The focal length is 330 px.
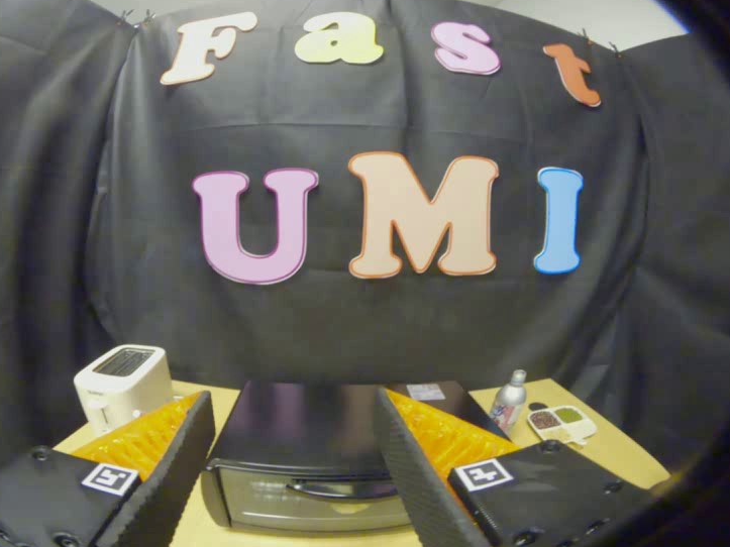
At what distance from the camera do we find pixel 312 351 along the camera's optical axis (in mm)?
772

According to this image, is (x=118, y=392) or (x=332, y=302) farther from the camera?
(x=332, y=302)

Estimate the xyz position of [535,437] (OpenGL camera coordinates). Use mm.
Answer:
(377, -382, -536)

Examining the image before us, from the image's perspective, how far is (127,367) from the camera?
467 mm

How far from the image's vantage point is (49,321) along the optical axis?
56.1cm

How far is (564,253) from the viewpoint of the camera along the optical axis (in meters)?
0.77

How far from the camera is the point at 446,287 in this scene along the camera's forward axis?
0.77m

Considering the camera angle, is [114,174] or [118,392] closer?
[118,392]

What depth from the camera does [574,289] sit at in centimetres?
79.0

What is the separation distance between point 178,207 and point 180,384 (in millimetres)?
553

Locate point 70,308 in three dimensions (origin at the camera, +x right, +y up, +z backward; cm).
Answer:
(-78.4, -12.0, -62.5)

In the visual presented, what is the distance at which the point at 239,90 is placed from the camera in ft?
2.19

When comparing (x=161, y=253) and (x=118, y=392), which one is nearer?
(x=118, y=392)

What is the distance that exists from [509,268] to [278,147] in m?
0.65

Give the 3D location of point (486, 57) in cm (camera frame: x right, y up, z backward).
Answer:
(38.4, 67.4, -68.5)

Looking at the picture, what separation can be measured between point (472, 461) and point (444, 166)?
2.441ft

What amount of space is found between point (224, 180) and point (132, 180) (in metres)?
0.28

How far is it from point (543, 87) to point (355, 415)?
3.380 ft

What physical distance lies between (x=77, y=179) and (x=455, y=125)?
3.323ft

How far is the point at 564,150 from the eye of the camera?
73.1cm

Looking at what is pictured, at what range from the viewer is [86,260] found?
2.254 feet
